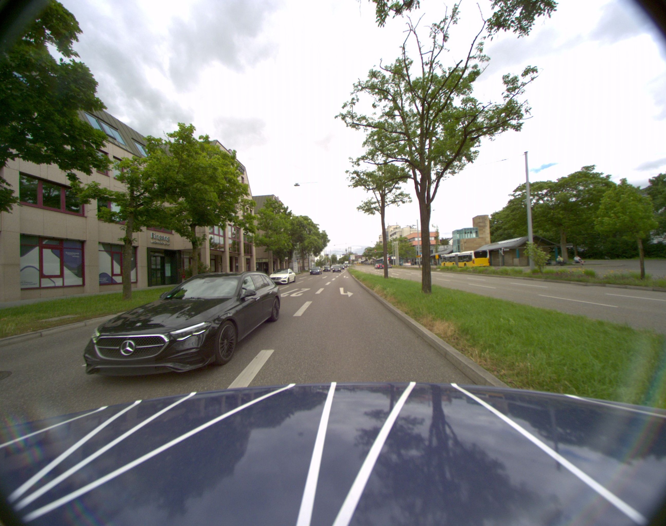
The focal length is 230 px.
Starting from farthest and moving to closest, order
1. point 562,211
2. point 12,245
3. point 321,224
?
point 321,224 → point 562,211 → point 12,245

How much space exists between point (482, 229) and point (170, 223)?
60726 millimetres

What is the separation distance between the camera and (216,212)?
676 inches

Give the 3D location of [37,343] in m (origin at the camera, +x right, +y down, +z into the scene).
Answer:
(-7.22, 1.89, 5.69)

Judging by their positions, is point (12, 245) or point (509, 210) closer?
point (12, 245)

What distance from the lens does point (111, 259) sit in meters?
17.1

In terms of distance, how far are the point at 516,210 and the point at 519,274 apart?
18538mm

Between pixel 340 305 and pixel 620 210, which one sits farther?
pixel 620 210

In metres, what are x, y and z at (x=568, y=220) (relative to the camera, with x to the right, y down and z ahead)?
(30.15, -5.76, 30.12)

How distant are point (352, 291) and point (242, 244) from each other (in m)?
20.8

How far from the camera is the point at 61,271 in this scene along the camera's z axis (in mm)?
14168

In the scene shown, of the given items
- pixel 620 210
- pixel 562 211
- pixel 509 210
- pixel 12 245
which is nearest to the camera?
pixel 12 245

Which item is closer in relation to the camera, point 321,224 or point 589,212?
point 589,212

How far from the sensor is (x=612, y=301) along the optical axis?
917 cm

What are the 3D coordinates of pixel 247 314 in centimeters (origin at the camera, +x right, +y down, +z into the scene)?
(-183, 102, 489)

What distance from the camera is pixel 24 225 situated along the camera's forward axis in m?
12.5

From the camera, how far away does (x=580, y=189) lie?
29.5m

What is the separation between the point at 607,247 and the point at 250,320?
62.1 metres

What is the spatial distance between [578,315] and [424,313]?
5.04 metres

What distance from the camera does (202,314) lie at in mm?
4018

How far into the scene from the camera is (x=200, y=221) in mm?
16767

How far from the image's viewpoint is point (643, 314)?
7.00 m

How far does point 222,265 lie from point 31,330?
67.5 feet
